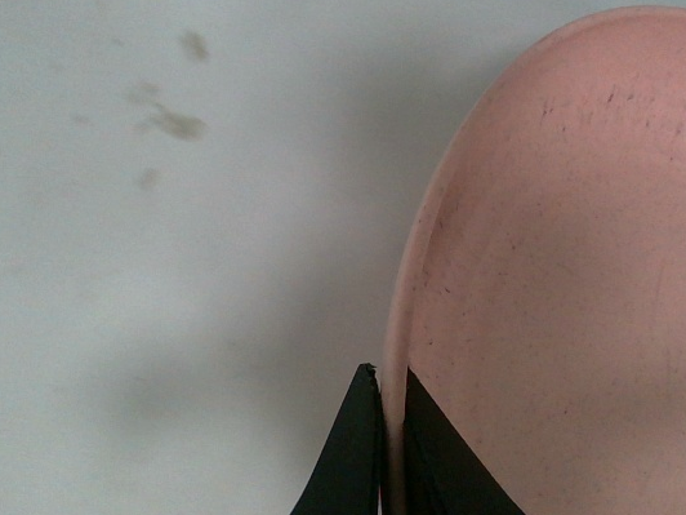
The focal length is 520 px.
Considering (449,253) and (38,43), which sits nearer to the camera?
(449,253)

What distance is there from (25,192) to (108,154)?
2.8 centimetres

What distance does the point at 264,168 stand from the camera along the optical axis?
0.173 m

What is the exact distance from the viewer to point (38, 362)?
148 millimetres

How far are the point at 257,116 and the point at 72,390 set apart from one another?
0.343 feet

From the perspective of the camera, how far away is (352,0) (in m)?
0.193

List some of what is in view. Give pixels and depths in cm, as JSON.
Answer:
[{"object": "pink plate", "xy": [586, 280], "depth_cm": 14.3}]

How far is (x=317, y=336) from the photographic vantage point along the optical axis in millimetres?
161

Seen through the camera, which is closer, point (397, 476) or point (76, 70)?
point (397, 476)

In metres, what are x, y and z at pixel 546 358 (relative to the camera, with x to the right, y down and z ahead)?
(0.052, 0.026, 0.133)

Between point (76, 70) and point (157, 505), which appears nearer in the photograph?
point (157, 505)

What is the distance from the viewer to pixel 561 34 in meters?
0.134

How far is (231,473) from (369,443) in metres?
0.089

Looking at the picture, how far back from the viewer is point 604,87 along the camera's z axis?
148mm

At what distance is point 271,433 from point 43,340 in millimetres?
74

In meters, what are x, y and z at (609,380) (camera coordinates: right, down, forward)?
(0.072, 0.033, 0.140)

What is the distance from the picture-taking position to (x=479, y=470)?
7.3 cm

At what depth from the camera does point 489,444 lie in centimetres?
12.3
